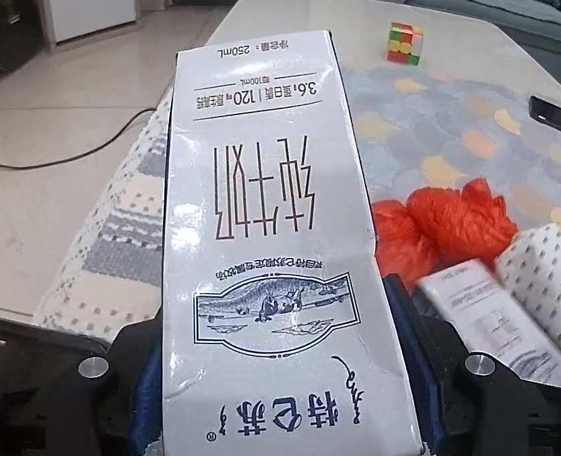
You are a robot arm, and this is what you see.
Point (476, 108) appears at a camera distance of 50.8 cm.
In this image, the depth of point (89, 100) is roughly 128.8 cm.
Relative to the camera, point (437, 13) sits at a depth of 93.8 cm.
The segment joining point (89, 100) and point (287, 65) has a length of 139.9 cm.
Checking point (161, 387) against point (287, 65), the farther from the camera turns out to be point (287, 65).
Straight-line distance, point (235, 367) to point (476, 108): 54.2 cm.
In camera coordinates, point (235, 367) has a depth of 8.5 cm.
